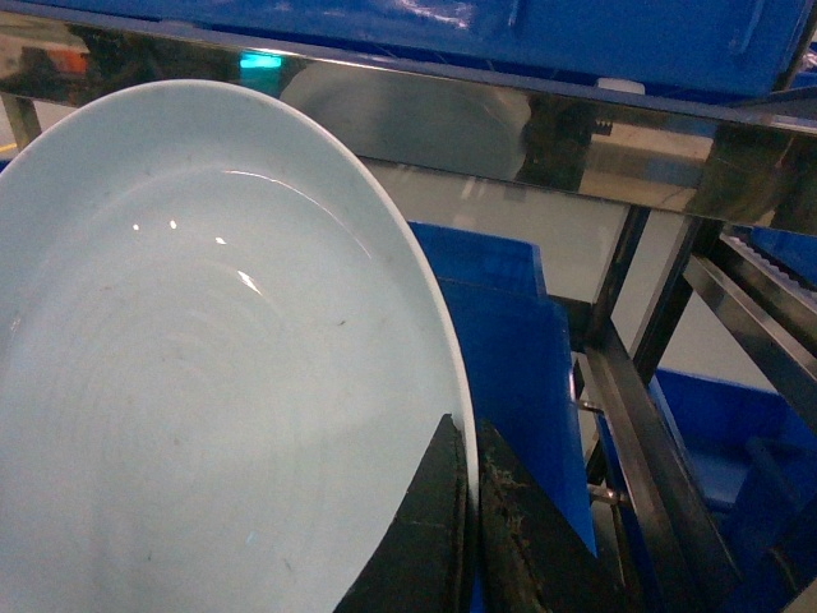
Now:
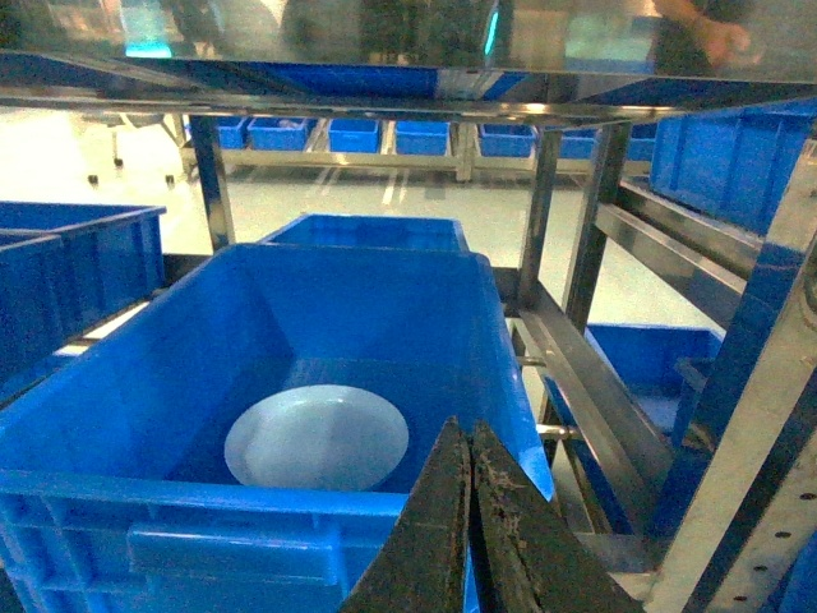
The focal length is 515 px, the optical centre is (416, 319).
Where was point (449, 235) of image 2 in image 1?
[526, 259]
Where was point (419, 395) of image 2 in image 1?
hidden
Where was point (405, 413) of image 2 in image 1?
hidden
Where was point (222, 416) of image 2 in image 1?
hidden
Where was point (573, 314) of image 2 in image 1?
[641, 362]
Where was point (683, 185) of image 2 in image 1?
[789, 248]
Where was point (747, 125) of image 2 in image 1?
out of view
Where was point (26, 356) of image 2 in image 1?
hidden
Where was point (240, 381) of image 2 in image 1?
hidden
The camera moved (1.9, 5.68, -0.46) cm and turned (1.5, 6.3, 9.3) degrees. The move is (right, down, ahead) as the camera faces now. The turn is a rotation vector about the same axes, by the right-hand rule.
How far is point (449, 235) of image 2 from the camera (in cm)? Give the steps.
In image 1: (526, 259)
Lens distortion: small
Without the rotation = (526, 259) rotated by (-1.5, -6.3, -9.3) degrees = (458, 261)
Disparity in y = 261 - 235 = 26 px
Pixels from centre = 261 - 319 = -58 px
Depth = (focal length * move down - pixels from centre * move ahead) / disparity = (515 * 5.68 - (-58) * (-0.46)) / 26 = (2925.2 - 26.68) / 26 = 2898.52 / 26 = 111.5 cm
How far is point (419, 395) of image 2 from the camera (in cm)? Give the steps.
In image 1: hidden, so can't triangulate
Estimated depth ~ 64.2 cm
